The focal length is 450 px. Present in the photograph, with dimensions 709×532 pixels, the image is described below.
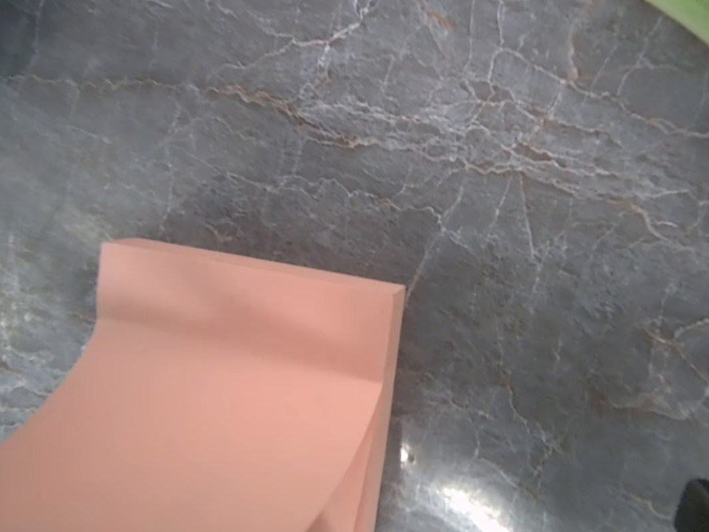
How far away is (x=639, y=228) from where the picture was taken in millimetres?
99

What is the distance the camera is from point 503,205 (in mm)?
110

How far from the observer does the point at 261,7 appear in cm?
13.0

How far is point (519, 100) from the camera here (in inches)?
4.23

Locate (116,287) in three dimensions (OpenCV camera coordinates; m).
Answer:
(-0.062, 0.005, 0.141)

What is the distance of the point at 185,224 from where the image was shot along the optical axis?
0.142 m

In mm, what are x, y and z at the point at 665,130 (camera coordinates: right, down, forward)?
(75, -31, 96)

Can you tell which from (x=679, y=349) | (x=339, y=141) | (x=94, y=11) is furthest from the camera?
(x=94, y=11)

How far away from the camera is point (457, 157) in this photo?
0.374ft

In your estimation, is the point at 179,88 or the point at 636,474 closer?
the point at 636,474

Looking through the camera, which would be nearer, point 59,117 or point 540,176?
point 540,176

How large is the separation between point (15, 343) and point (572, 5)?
7.24 inches

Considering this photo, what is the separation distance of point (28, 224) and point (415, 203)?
118 millimetres

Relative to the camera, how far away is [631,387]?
0.102 metres

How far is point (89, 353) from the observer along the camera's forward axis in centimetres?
14.3

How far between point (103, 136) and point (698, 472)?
7.21 inches

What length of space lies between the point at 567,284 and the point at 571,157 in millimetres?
30

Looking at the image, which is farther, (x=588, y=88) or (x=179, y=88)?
(x=179, y=88)

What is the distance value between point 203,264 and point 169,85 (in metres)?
0.049

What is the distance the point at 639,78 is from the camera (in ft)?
0.319

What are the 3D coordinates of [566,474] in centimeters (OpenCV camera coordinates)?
(5.5, 5.0, 10.9)

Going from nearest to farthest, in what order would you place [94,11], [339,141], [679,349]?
[679,349]
[339,141]
[94,11]

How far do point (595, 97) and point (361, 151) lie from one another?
0.061m
